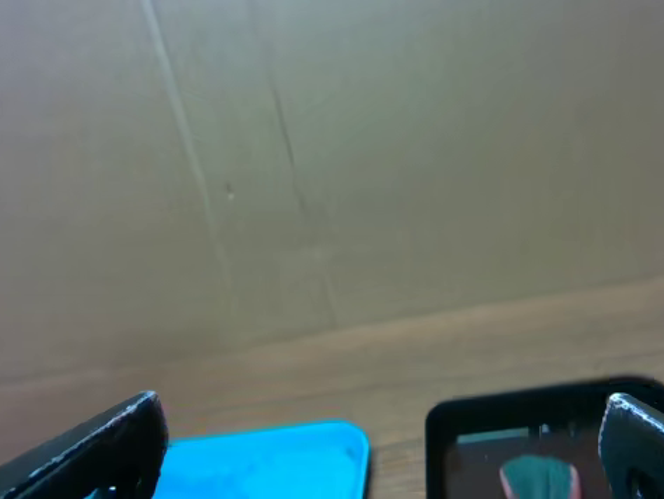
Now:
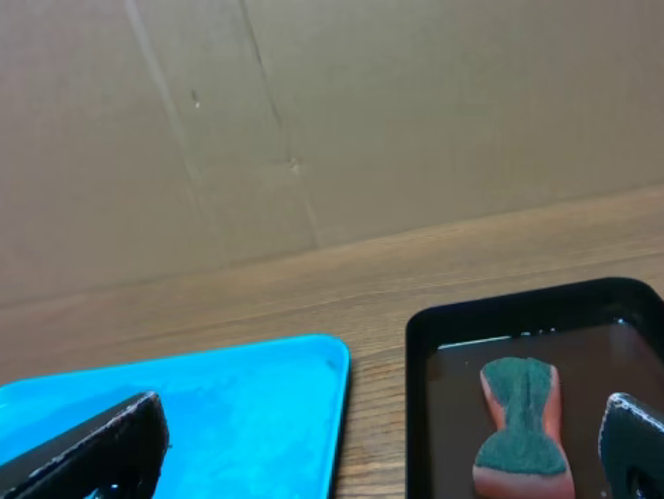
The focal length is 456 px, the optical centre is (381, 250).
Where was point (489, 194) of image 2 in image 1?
[505, 281]
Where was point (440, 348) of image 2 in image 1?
[459, 441]
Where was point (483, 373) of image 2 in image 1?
[504, 472]
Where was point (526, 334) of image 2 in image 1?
[545, 429]
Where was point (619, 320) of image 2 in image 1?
hidden
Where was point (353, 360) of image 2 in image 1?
[373, 451]
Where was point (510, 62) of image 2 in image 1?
[523, 161]
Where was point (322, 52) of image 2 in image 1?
[349, 149]
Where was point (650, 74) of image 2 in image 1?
[656, 174]
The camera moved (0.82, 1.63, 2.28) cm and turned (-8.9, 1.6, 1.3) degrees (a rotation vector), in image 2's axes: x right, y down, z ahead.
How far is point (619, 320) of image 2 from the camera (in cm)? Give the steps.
Same point in image 1: hidden, so can't triangulate
Estimated depth ≈ 36.0 cm
